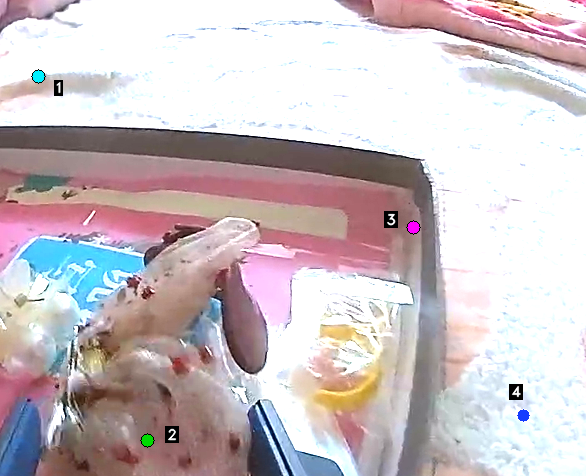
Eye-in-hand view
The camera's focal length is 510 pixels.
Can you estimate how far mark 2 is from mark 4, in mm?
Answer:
151
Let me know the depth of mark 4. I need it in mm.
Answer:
185
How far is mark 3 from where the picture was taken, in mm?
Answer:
261
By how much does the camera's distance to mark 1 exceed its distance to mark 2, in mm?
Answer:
367
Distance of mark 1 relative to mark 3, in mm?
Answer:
429
